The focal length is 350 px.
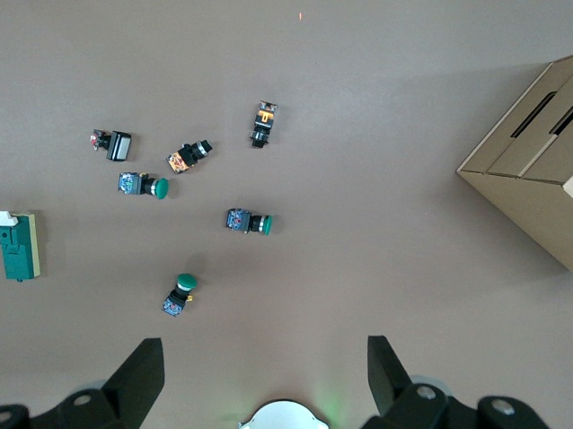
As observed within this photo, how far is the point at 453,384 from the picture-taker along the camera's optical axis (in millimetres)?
708

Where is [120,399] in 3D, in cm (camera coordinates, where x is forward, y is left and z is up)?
(11.3, 5.4, -6.1)

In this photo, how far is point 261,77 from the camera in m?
0.599

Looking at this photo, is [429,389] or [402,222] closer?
[429,389]

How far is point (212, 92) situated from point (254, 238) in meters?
0.270

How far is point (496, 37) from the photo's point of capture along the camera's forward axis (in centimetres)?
58.4

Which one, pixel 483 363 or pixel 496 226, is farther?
pixel 483 363

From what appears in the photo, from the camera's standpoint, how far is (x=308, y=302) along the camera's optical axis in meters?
0.676

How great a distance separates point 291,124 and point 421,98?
0.761 feet

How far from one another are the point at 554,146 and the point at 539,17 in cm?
29.3

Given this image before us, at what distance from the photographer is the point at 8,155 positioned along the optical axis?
0.626m

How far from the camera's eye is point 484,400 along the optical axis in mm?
99

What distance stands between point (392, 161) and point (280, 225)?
9.26 inches

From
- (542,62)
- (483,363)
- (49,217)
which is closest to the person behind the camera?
(542,62)

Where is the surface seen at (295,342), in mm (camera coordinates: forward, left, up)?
(693, -19, -256)

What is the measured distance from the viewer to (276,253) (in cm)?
65.8

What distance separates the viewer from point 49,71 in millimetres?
599

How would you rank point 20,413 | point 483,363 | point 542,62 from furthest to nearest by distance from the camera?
point 483,363, point 542,62, point 20,413

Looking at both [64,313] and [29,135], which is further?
[64,313]

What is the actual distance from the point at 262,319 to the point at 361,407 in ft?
0.936

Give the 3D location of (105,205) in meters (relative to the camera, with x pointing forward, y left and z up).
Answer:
(0.643, 0.335, 0.018)

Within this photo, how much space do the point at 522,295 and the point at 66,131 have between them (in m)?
0.910

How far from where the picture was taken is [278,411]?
70.2 cm
